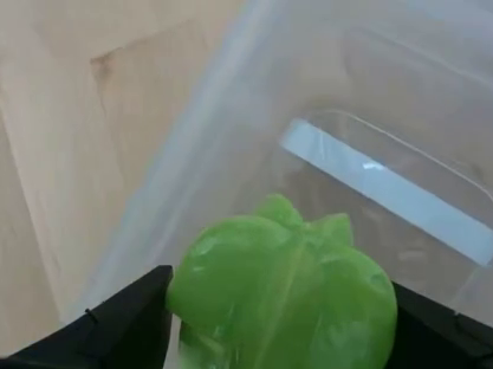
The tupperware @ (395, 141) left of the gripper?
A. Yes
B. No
B

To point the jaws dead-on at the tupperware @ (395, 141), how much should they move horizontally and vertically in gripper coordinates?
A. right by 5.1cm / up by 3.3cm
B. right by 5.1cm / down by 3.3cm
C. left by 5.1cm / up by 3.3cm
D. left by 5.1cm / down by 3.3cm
A

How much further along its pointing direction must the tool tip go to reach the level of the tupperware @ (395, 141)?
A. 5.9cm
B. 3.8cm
B

